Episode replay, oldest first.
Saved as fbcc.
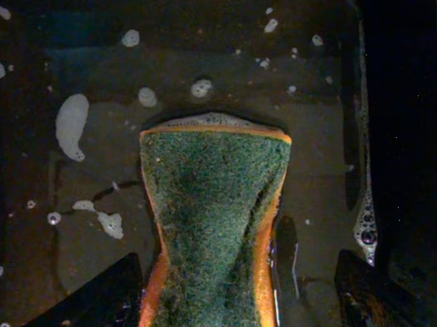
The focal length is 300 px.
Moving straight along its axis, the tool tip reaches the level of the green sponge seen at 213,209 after 12 mm.
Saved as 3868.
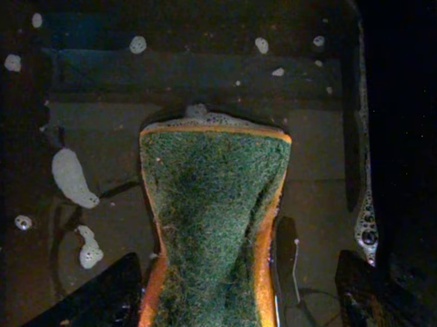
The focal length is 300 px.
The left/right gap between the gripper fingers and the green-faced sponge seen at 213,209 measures 9 mm left.
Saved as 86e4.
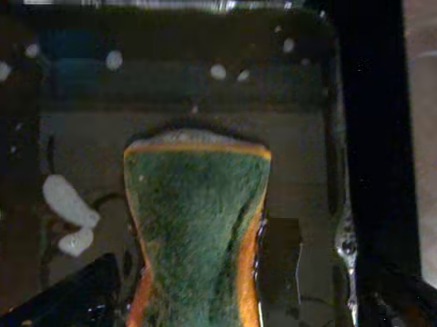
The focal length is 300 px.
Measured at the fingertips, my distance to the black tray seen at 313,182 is 57 mm.
